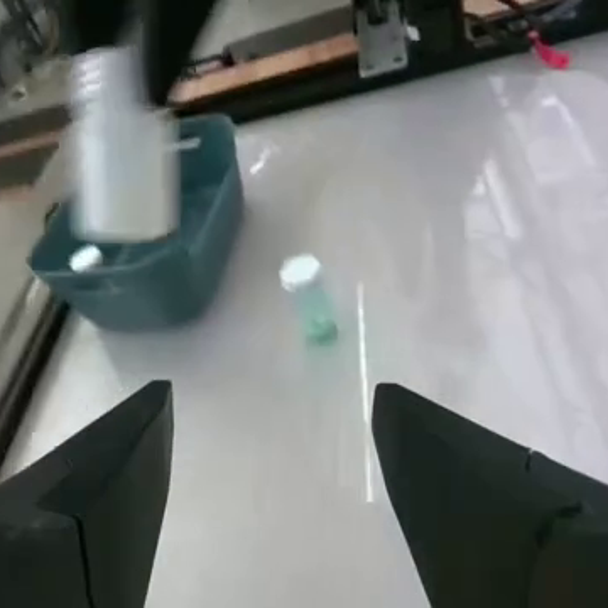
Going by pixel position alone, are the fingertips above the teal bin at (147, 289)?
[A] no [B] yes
[A] no
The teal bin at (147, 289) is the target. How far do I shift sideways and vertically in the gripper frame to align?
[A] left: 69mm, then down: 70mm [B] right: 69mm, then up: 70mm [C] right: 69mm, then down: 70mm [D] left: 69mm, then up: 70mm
[A] left: 69mm, then down: 70mm
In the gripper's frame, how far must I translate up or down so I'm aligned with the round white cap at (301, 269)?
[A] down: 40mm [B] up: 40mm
[A] down: 40mm
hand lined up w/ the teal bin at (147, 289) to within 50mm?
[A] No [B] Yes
[A] No
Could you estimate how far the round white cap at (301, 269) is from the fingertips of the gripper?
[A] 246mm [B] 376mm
[A] 246mm
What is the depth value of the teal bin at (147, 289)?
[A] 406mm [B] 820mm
[A] 406mm
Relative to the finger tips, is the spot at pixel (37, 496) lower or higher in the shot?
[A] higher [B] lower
[B] lower
